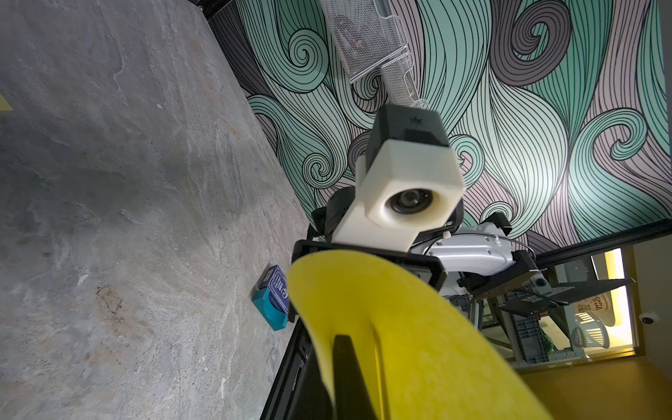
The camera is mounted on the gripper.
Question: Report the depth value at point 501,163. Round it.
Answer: 67 cm

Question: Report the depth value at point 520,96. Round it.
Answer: 61 cm

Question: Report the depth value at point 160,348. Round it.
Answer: 27 cm

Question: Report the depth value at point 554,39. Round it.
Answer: 56 cm

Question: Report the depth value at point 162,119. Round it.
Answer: 38 cm

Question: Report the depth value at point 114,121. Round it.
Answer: 31 cm

